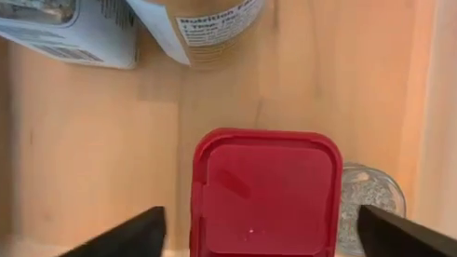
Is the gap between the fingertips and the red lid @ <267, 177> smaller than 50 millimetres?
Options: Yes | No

Yes

